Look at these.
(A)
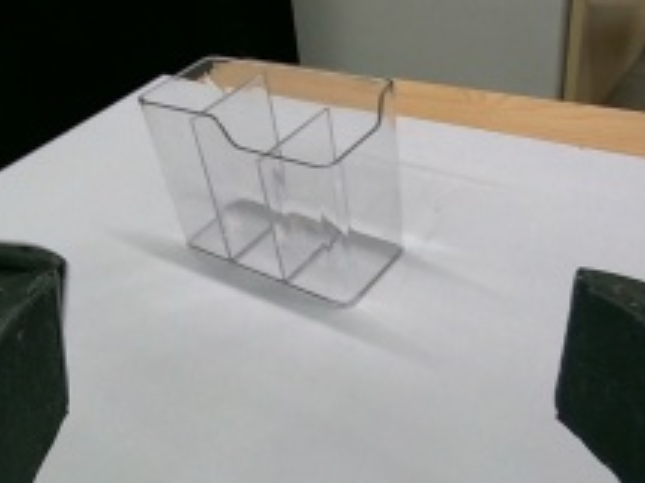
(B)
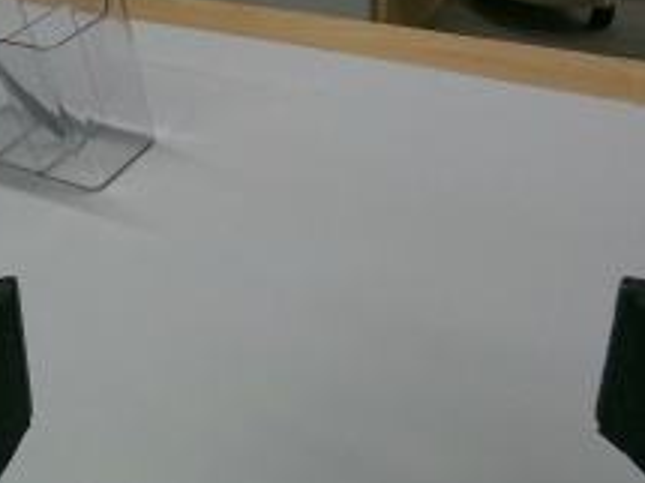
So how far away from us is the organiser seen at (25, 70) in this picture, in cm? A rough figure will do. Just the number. 31
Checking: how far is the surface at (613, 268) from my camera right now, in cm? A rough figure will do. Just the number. 30
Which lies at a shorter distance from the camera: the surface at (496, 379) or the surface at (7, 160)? surface at (496, 379)
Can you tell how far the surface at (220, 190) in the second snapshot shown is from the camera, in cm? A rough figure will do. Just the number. 35
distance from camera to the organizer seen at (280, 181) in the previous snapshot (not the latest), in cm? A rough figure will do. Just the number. 31
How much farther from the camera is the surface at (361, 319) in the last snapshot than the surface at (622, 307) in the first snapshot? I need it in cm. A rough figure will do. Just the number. 19
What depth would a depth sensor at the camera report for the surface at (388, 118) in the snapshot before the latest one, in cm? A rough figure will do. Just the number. 32
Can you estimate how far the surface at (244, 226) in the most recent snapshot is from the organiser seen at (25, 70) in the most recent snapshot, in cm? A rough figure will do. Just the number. 13
